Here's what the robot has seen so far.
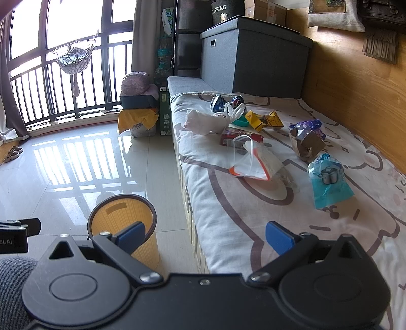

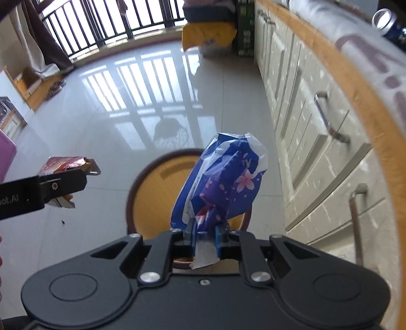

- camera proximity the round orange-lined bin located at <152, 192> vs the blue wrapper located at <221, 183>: blue wrapper
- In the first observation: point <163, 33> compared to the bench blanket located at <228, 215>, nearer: bench blanket located at <228, 215>
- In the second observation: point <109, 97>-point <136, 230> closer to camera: point <136, 230>
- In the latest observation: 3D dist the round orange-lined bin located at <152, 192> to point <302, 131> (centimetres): 36.0
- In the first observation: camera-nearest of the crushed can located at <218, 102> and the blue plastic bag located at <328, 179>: blue plastic bag
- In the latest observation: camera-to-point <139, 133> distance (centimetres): 81.0
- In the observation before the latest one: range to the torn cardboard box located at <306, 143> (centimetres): 35.2
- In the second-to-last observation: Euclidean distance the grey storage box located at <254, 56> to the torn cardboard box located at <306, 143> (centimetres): 47.2
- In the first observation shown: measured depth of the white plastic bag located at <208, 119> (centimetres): 38.1
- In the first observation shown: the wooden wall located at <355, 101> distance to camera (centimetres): 47.9
